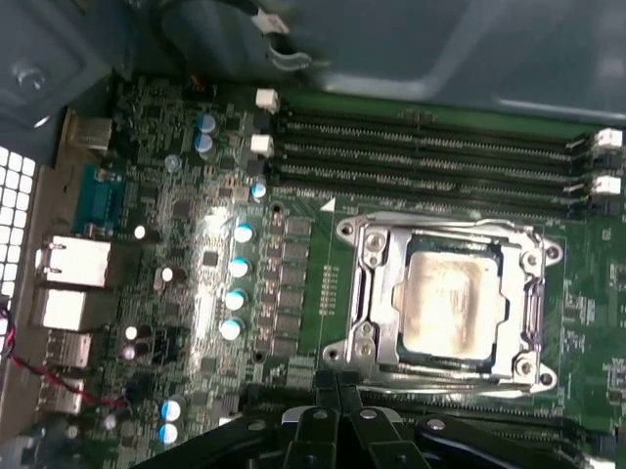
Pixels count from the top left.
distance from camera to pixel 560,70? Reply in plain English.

Roughly 0.147 m from the viewpoint.

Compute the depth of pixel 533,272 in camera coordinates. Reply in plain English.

It's 0.168 m away.

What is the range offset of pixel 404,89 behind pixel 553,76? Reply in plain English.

Something like 0.026 m.

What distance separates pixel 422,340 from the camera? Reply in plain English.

It's roughly 0.163 m from the lens.

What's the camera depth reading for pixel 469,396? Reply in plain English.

Depth: 0.167 m.

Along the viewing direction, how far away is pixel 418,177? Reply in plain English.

Depth: 0.176 m.

